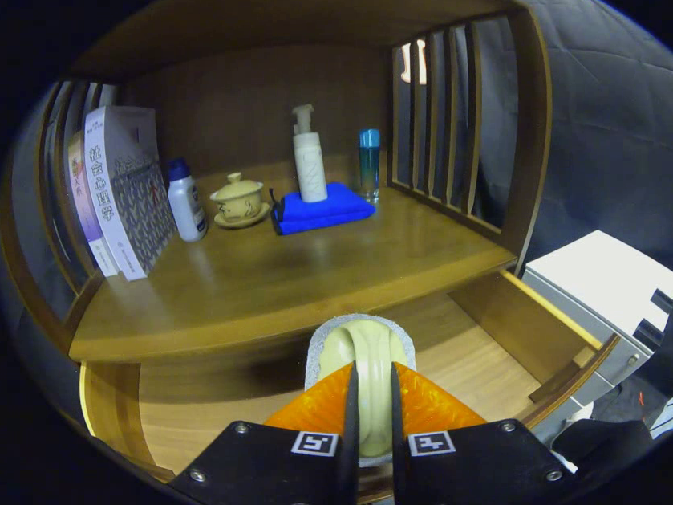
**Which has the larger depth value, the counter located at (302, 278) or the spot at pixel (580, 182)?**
the spot at pixel (580, 182)

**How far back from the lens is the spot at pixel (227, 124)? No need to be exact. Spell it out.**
thirty-seven centimetres

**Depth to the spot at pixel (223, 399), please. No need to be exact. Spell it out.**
twenty-three centimetres

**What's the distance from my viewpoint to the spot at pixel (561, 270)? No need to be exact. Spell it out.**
thirty-nine centimetres

